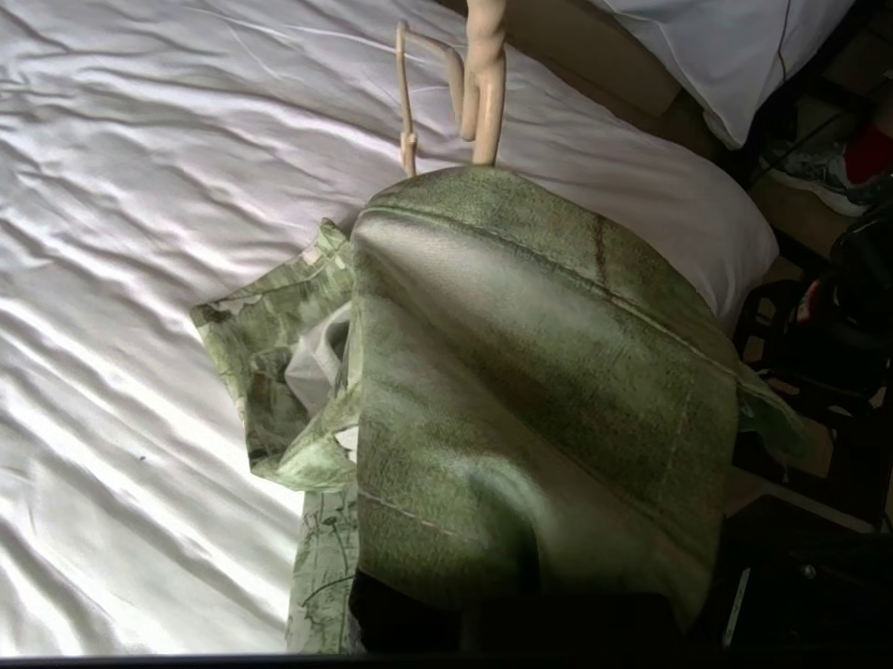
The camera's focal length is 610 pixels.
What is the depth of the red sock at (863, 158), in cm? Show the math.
True span ≈ 11.7 cm
Endpoints: (847, 175), (887, 135)
Span in the image = √((887 − 847)² + (175 − 135)²) = 57 px
Depth = focal length × true span / span in the image = 610 × 11.7 / 57 = 125.2 cm
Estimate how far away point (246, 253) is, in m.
0.541
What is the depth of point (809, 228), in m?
1.403
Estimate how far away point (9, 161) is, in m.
0.547
